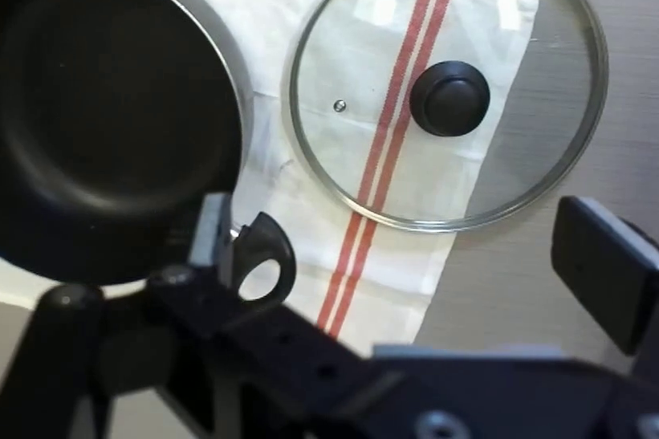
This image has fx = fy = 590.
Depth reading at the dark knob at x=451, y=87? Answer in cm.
The dark knob at x=451, y=87 has a depth from the camera of 43.0 cm.
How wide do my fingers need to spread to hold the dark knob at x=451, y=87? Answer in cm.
The dark knob at x=451, y=87 has a width of 5.7 cm.
